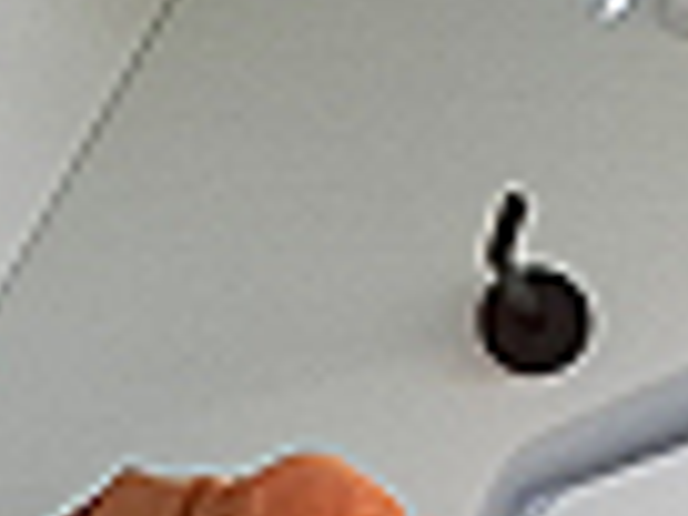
How far into the scene is the spot at (187, 409), counting from the camera? 413 millimetres.
Say whether the spot at (389, 65) sits closer to the lens than the spot at (510, 379) does. no
If you measured straight from the spot at (187, 409) to the spot at (470, 430) with a ruler, what would you get? About 129 millimetres apart.
Camera distance of the spot at (197, 288)? It's about 431 millimetres away.
How far off is the spot at (470, 430) from whoever took this picture? About 375 millimetres.
